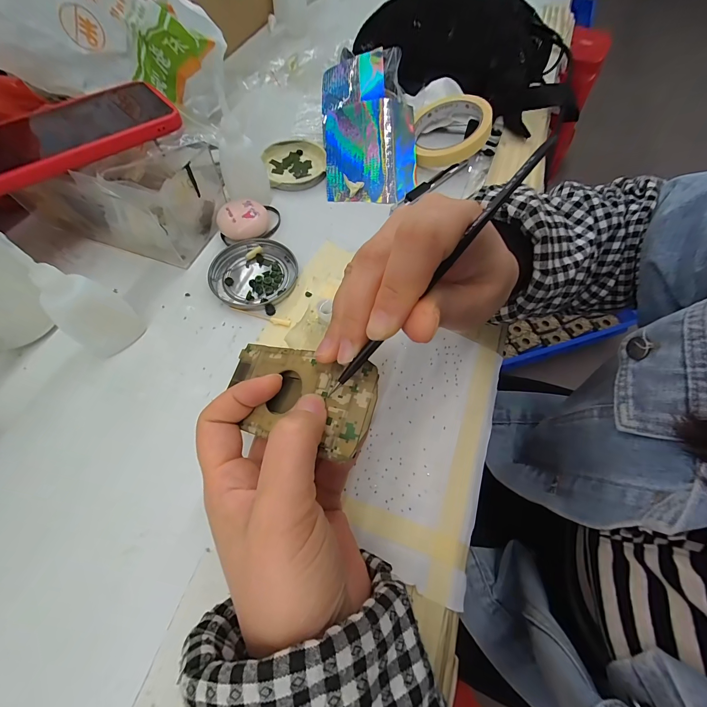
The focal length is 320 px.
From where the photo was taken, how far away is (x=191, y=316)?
28.2cm

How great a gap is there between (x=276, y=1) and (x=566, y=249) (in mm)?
684

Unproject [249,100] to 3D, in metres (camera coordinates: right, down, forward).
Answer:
(-0.147, -0.356, 0.452)

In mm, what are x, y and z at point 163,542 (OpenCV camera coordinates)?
(-121, 121, 205)

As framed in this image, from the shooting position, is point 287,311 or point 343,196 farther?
point 343,196

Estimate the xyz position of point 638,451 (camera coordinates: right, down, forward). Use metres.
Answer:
(0.187, 0.064, 0.211)

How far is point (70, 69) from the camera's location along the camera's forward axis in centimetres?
30.3

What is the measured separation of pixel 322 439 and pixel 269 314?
0.547 ft

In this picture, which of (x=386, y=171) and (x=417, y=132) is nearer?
(x=386, y=171)

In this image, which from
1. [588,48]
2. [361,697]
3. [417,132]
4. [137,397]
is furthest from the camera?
[588,48]

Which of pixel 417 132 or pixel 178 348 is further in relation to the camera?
pixel 417 132

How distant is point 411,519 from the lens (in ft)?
0.69

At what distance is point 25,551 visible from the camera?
20.0 cm

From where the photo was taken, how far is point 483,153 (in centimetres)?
40.0

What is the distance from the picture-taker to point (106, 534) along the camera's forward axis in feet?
0.67

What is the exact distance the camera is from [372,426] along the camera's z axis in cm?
24.1

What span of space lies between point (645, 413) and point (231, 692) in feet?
0.86

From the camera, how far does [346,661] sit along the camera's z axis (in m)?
0.10

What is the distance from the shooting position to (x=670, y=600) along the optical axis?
173 millimetres

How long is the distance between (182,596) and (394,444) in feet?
0.53

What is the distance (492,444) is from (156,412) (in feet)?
1.23

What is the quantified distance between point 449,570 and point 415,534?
0.095ft

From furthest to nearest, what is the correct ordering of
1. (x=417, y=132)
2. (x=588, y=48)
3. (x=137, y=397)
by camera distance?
(x=588, y=48), (x=417, y=132), (x=137, y=397)
